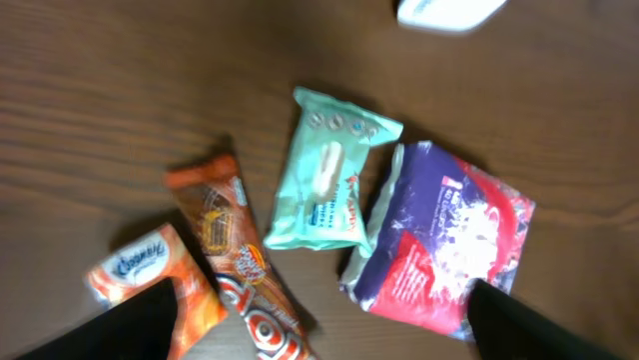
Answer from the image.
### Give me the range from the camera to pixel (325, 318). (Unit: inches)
About 10.5 in from the camera.

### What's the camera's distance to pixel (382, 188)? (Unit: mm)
I'd say 260 mm.

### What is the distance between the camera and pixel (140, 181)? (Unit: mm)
227 mm or so.

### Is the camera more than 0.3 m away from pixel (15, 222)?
no

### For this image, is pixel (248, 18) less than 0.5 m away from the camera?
yes

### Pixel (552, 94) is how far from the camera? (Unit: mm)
Close to 353 mm.

